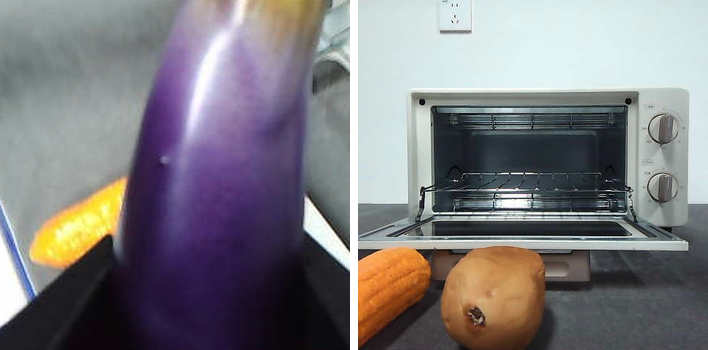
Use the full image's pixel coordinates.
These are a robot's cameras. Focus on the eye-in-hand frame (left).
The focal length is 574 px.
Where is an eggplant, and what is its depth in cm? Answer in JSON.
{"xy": [221, 178], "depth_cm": 8.6}
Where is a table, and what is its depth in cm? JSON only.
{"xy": [75, 51], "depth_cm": 53.8}
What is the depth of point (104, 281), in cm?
9.8
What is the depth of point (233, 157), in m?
0.086
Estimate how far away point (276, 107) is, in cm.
8.9
